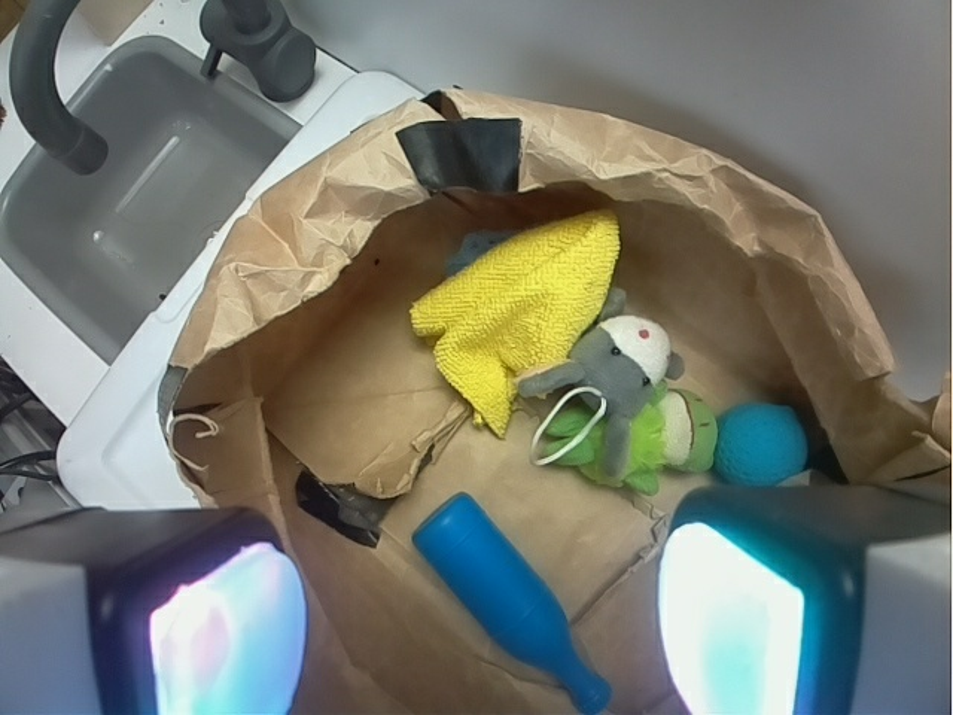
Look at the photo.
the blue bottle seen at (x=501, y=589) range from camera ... 8.1 inches
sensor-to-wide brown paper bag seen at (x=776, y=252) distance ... 6.4 inches
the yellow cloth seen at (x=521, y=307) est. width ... 2.1 inches
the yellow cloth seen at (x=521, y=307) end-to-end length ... 3.4 inches
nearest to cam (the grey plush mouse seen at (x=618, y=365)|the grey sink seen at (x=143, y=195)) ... the grey plush mouse
